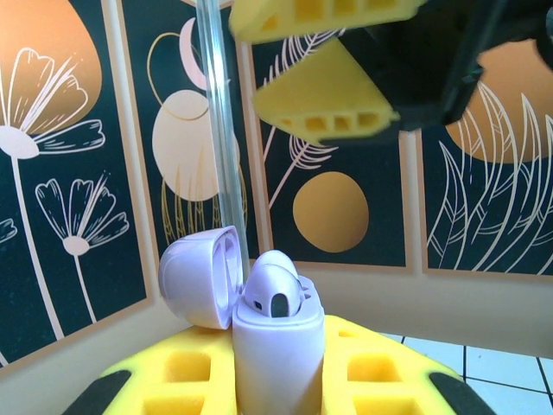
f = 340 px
Estimate the camera's range to the metal corner post near x=219, y=130. Answer in mm. Digits only.
=> 833
Estimate the camera's range to the lilac earbud near x=275, y=290. Answer in mm. Digits only.
=> 70
Estimate the camera's range to the lilac charging case near x=278, y=355. Answer in mm. Digits only.
=> 65
